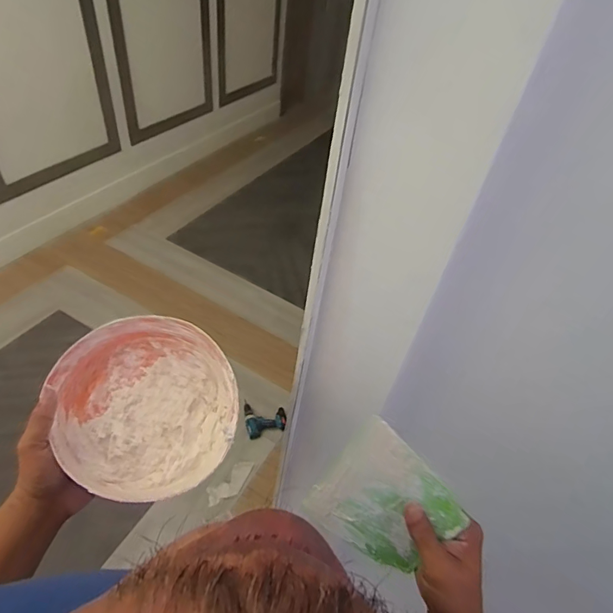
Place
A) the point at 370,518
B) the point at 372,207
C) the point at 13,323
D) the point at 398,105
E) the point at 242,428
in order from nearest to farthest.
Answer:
the point at 398,105 < the point at 372,207 < the point at 370,518 < the point at 242,428 < the point at 13,323

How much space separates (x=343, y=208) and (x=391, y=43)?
0.470 feet

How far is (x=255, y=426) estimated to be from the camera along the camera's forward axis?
215.0 centimetres

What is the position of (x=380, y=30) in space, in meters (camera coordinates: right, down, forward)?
(0.053, -0.198, 0.311)

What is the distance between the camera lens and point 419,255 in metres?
0.43

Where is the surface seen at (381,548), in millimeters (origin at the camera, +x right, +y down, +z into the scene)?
(81, 259, 464)

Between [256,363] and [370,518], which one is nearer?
[370,518]

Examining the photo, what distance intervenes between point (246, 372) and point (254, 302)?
0.75m

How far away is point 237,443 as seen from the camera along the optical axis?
2.14 metres

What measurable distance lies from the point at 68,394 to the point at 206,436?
17.7 centimetres

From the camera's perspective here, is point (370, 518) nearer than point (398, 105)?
No

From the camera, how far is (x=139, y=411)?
539 millimetres

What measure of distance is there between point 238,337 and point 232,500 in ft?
3.84

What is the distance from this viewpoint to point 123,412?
532 mm

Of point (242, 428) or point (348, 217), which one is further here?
point (242, 428)

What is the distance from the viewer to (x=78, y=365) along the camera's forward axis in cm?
54.0

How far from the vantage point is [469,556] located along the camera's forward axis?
1.352ft

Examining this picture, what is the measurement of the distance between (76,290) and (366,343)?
2587mm

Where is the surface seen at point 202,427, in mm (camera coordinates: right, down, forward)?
(-130, 152, 546)

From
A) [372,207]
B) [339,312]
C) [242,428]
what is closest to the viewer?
[372,207]

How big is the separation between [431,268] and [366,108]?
163 millimetres

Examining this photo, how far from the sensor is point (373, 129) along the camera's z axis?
1.177 ft

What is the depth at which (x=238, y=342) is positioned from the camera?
2.92 metres
